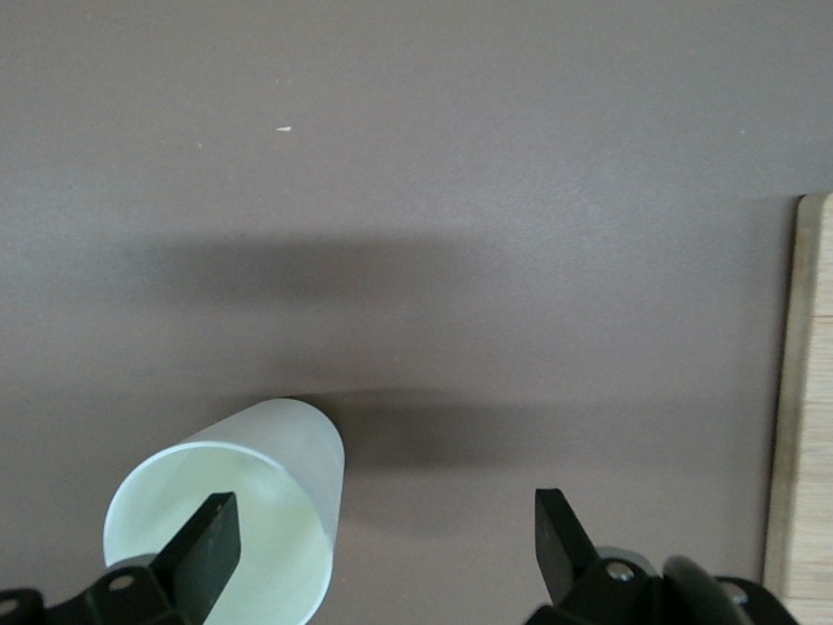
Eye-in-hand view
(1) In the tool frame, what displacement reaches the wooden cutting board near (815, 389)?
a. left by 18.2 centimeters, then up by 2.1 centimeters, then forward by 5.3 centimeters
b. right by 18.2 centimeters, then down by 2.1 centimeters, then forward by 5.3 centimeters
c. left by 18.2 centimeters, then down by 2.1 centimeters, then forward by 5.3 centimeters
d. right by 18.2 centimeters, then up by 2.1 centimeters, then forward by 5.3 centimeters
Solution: d. right by 18.2 centimeters, then up by 2.1 centimeters, then forward by 5.3 centimeters
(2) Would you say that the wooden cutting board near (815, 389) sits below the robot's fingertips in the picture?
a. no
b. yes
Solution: a. no
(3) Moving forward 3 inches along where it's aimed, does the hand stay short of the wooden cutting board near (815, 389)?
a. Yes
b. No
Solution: b. No
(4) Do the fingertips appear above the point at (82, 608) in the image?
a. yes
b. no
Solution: a. yes
